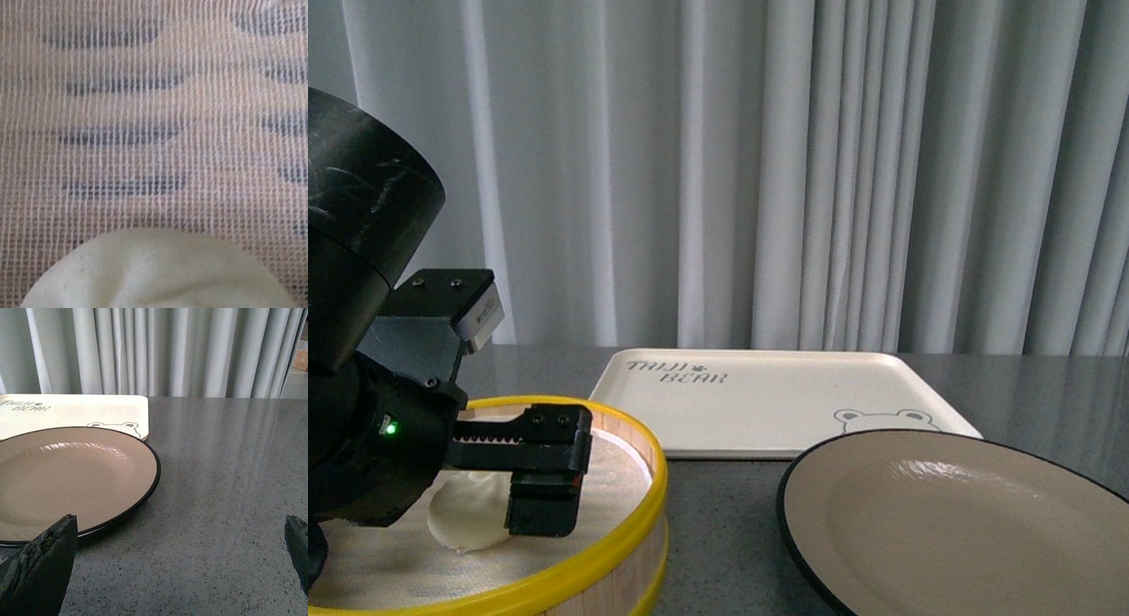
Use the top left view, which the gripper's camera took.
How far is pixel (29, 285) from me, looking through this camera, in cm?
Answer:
12.6
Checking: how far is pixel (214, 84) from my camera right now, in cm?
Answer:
15.1
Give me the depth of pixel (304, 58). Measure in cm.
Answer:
15.5
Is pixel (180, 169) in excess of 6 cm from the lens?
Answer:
yes
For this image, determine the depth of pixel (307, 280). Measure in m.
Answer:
0.132
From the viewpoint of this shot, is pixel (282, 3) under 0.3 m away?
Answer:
yes
